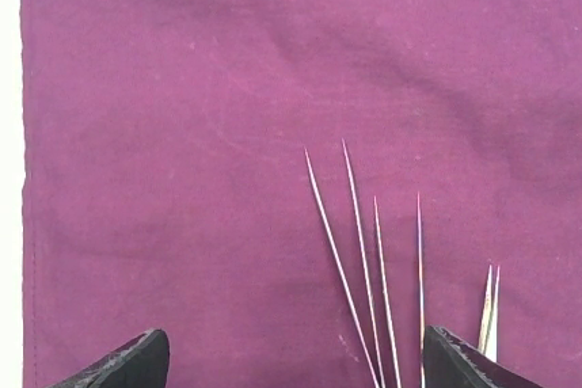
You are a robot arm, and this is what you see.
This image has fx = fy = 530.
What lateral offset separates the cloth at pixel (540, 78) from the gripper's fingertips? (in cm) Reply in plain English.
The left/right displacement of the cloth at pixel (540, 78) relative to the tool tip is 9.7 cm right.
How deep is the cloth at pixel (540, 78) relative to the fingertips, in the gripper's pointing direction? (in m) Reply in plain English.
Along where the gripper points, the separation between its tips and the cloth at pixel (540, 78) is 0.114 m.
